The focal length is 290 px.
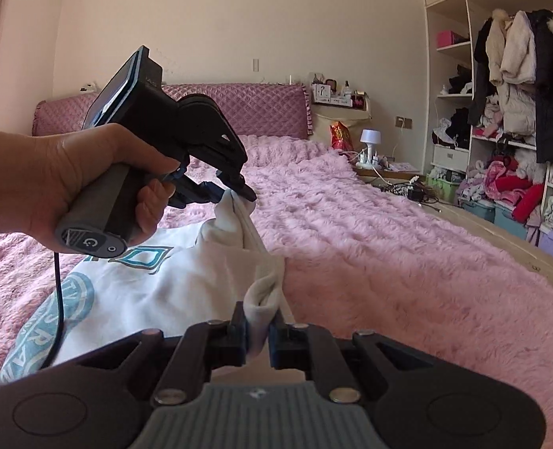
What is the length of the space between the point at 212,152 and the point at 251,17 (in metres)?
2.194

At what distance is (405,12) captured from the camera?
1.962 m

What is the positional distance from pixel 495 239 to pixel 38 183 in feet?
3.349

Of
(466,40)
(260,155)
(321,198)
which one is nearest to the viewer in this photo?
(321,198)

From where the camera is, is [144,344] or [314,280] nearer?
[144,344]

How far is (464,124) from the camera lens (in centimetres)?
202.7

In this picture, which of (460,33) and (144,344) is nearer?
(144,344)

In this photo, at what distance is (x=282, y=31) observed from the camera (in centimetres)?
191.8

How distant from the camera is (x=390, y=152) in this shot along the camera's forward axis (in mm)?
2355

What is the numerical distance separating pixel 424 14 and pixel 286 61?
4.972 feet

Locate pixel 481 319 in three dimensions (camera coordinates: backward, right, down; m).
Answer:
(-0.250, 0.223, 0.097)

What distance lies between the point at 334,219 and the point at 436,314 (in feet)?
1.102

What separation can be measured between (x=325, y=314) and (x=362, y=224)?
12.24 inches

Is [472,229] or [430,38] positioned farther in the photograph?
[430,38]

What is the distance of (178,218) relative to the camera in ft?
1.853

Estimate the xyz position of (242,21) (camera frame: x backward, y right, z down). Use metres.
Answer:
(-1.853, -0.224, -1.543)

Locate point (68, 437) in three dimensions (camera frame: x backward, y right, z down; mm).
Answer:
(-33, -38, 39)

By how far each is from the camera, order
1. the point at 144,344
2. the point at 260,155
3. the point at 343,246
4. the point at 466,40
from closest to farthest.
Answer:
the point at 144,344 → the point at 343,246 → the point at 260,155 → the point at 466,40

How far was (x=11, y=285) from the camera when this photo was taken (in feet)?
0.905

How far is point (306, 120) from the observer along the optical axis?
1891 millimetres

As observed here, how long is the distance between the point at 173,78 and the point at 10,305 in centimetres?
211.3

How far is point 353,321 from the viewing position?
0.270 metres

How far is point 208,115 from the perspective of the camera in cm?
24.0
